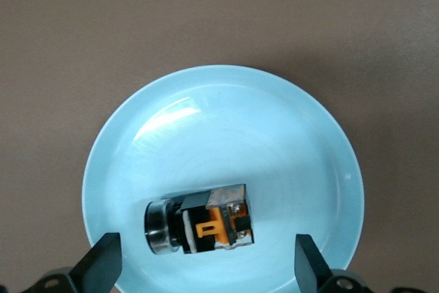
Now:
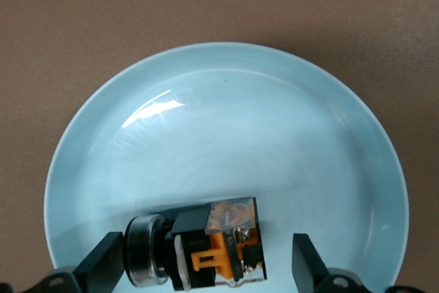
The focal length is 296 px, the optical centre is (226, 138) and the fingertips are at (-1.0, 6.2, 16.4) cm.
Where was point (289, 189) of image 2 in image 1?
[273, 177]
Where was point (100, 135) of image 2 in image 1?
[123, 139]
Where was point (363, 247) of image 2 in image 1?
[333, 221]
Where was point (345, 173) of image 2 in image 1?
[316, 164]
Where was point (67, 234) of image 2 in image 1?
[99, 219]
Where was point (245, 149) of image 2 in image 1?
[237, 145]
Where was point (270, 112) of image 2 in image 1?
[255, 117]
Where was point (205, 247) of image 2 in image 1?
[206, 219]
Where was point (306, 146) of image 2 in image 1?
[284, 143]
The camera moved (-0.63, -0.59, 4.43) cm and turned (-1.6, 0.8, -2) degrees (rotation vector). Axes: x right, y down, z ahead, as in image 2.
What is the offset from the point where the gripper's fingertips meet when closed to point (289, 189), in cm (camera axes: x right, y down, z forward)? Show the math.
Match in image 1: (273, 177)
Lens distortion: small
Corrected for the turn = (273, 177) rotated by (1.6, -0.8, 2) degrees = (267, 170)
Shift in x = 267 - 289 = -22 px
Pixels from centre = 267 - 226 = 41 px
Depth = (focal length * move right - pixels from centre * move ahead) / shift = (296 * (-0.63) - 41 * 4.43) / (-22) = (-186.48 - 181.63) / (-22) = -368.11 / (-22) = 16.7 cm
Right of the camera = (x - centre x) * depth / focal length = (289 - 226) * 16.7 / 296 = 3.6 cm
Down from the camera = (y - centre y) * depth / focal length = (189 - 138) * 16.7 / 296 = 2.9 cm
Offset = (right, down, depth) - fingertips = (3.6, 2.9, 16.7) - (-1.0, 6.2, 16.4) = (4.6, -3.3, 0.3) cm
Between the fingers? no
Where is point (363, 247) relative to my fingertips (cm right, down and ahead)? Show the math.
Match in image 1: (333, 221)
Lens distortion: small
Corrected for the turn = (333, 221) rotated by (1.6, -0.8, 2) degrees = (325, 215)
Shift in x = 325 - 363 = -38 px
Pixels from centre = 325 - 226 = 99 px
Depth = (focal length * move right - pixels from centre * move ahead) / shift = (296 * (-0.63) - 99 * 4.43) / (-38) = (-186.48 - 438.57) / (-38) = -625.05 / (-38) = 16.4 cm
Right of the camera = (x - centre x) * depth / focal length = (363 - 226) * 16.4 / 296 = 7.6 cm
Down from the camera = (y - centre y) * depth / focal length = (247 - 138) * 16.4 / 296 = 6.0 cm
Offset = (right, down, depth) - fingertips = (7.6, 6.0, 16.4) - (-1.0, 6.2, 16.4) = (8.6, -0.2, 0.0) cm
Between the fingers? no
